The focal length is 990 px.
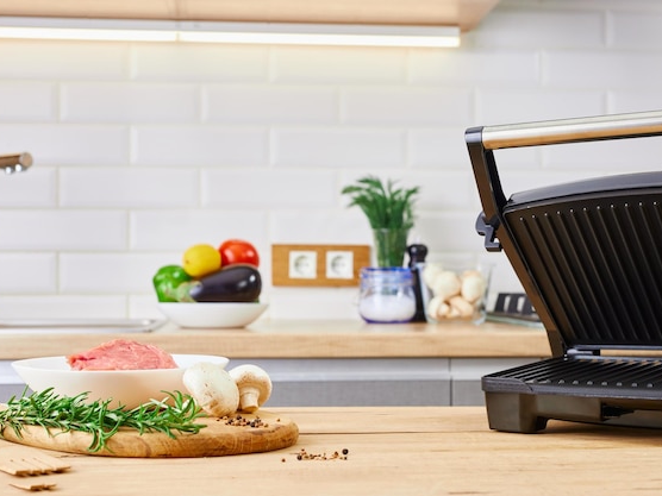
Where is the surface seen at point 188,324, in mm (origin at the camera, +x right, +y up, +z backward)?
(-323, -173, -2238)

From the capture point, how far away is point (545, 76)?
9.08ft

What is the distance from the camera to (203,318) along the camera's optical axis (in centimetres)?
222

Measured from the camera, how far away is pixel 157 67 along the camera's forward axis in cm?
265

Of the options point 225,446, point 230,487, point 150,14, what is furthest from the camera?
point 150,14

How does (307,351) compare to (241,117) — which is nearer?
(307,351)

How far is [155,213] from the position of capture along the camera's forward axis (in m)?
2.64

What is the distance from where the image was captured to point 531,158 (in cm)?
275

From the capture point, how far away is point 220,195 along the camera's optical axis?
2653 millimetres

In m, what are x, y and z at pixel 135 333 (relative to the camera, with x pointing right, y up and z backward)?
(-0.40, -0.18, -2.04)

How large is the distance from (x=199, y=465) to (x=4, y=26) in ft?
6.45

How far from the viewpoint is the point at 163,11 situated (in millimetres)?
2485

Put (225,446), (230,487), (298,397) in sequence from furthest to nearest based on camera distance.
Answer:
(298,397), (225,446), (230,487)

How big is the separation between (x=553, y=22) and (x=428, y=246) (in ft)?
2.37

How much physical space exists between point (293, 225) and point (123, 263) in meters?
0.47

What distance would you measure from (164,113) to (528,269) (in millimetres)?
1698

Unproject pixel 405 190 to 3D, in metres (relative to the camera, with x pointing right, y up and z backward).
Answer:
(0.20, 0.15, -2.68)

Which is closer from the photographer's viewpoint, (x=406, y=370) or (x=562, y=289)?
(x=562, y=289)

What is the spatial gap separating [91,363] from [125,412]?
0.12 metres

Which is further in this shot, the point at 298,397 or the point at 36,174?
the point at 36,174

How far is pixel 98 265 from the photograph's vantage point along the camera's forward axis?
103 inches

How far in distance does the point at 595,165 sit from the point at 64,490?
229 cm

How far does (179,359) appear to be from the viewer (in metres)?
1.16
